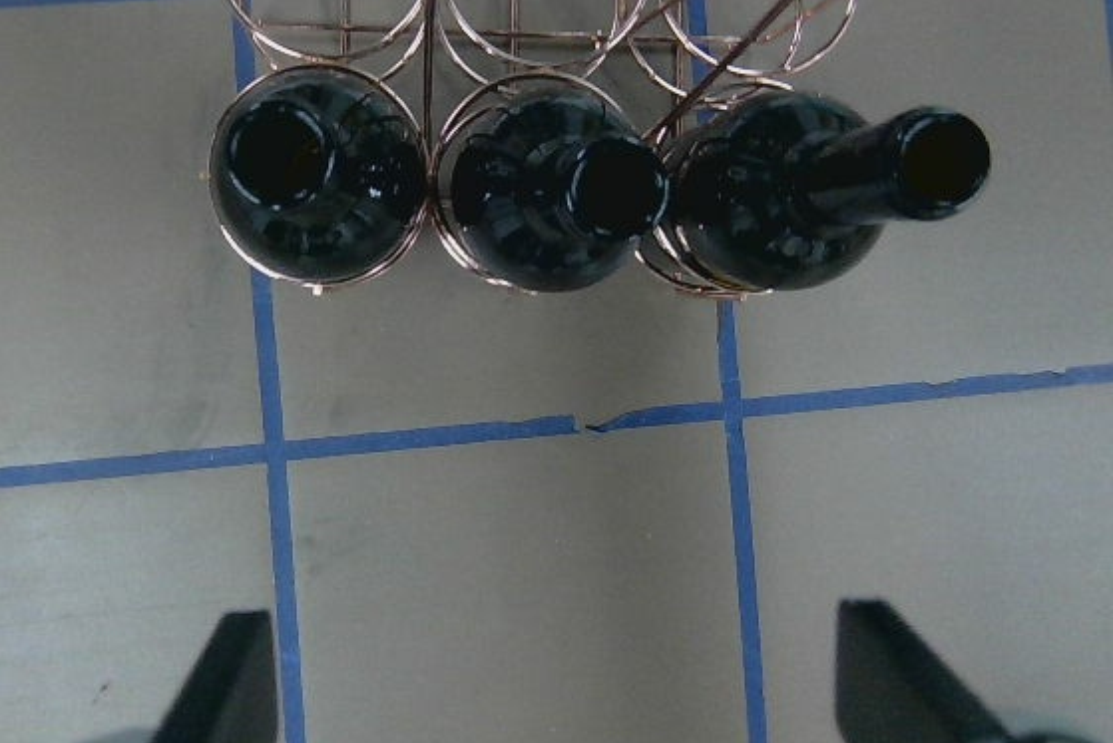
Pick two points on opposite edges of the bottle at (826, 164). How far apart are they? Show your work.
True size ≈ 6.3 cm
Edges: (826, 98), (826, 279)
Size in pixels = 279 − 98 = 181 px
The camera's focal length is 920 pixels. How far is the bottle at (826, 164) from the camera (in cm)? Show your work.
Depth = focal length × true size ÷ size in pixels = 920 × 6.3 ÷ 181 = 32.0 cm
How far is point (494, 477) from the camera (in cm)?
47.4
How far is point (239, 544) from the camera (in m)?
0.464
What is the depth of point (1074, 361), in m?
0.498
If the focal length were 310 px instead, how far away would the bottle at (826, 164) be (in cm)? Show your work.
Depth = focal length × true size ÷ size in pixels = 310 × 6.3 ÷ 181 = 10.8 cm
